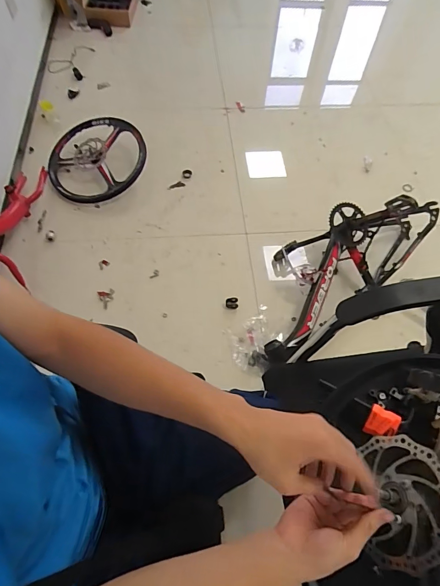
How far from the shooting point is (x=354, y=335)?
1364 millimetres

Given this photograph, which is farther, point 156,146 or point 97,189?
point 156,146

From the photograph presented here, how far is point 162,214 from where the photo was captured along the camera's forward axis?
1509 mm

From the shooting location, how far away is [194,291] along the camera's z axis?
1.316 m

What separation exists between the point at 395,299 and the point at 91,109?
1825mm

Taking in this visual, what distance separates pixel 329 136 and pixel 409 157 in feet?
1.292

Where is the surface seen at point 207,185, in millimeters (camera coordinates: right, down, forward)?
(-53, -468, 1595)

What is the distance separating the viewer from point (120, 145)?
1654 mm

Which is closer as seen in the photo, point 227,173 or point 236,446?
point 236,446

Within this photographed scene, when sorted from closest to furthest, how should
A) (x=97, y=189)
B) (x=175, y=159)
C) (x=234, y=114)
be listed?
1. (x=97, y=189)
2. (x=175, y=159)
3. (x=234, y=114)

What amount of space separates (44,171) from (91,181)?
7.33 inches

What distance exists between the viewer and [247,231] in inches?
59.74

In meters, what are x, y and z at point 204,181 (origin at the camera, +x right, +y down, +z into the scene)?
(-0.067, -0.492, 1.613)

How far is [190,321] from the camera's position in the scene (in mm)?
1262

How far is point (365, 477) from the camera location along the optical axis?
14.75 inches

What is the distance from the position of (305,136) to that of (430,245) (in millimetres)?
813

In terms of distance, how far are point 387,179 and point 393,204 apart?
0.566m

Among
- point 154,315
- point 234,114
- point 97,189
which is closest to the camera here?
point 154,315

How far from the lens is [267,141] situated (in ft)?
6.313

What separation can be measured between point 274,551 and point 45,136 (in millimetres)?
1812

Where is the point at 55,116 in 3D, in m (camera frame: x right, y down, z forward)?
(-0.760, -0.815, 1.696)

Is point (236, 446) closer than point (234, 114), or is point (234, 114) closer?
point (236, 446)

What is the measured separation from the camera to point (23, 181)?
4.943 ft
